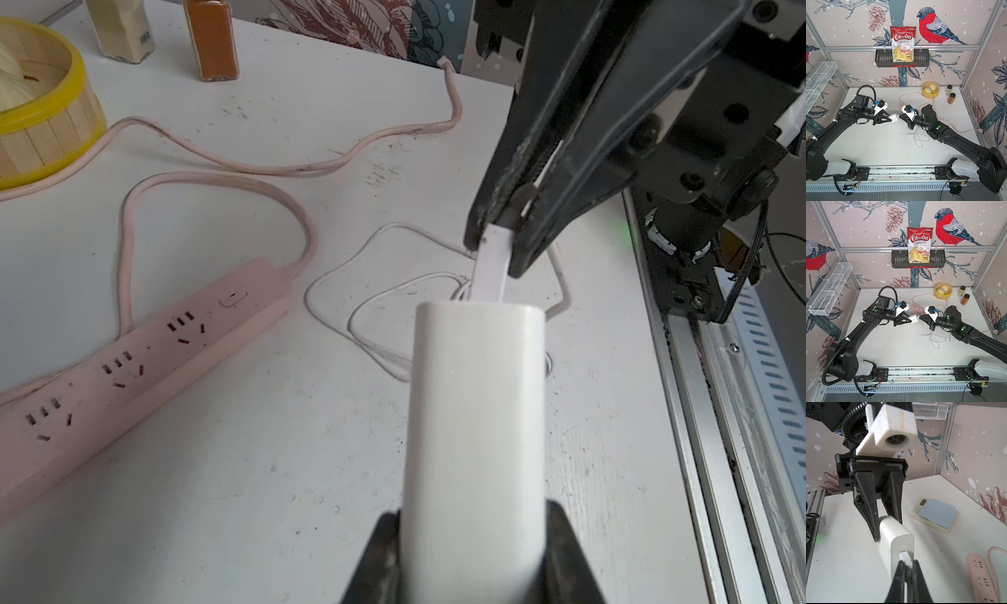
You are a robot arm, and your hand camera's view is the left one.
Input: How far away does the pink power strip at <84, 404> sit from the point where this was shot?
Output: 312 mm
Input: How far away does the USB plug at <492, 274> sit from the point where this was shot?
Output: 103 mm
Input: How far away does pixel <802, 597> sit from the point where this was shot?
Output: 305 mm
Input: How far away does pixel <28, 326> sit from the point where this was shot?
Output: 368 mm
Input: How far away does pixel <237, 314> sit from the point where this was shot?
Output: 357 mm
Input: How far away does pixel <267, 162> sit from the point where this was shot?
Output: 492 mm
